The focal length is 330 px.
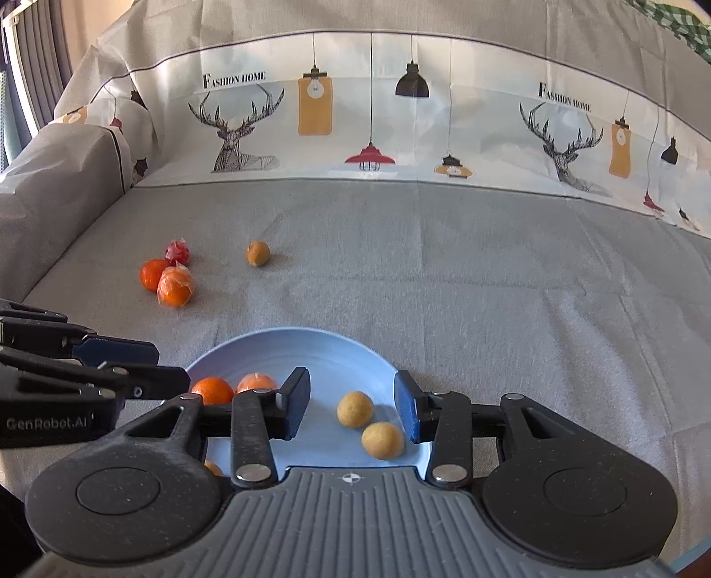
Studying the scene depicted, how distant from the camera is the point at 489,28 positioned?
1.300 ft

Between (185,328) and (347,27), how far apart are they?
1.736ft

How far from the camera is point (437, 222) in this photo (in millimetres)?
404

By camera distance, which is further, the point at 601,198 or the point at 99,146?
the point at 601,198

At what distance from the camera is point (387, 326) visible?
0.992 feet

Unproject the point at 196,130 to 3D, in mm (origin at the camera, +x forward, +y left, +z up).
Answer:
(542, 307, 329)

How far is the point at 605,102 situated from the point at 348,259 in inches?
23.82

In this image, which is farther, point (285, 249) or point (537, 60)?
point (537, 60)

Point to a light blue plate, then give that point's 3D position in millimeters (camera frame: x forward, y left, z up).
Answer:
(311, 338), at (264, 33, -33)

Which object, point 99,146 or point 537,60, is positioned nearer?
point 99,146

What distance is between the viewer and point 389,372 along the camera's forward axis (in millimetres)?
238

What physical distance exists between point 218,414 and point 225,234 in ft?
1.182

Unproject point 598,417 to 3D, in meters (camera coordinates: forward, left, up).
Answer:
(0.220, -0.217, -0.106)

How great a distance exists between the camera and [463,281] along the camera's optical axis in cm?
33.5

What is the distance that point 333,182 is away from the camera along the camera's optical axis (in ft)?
1.559

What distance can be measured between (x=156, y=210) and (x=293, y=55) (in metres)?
0.352

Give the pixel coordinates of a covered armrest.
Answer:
[58, 169]

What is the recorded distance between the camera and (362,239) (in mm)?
384

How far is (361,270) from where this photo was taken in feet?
1.149
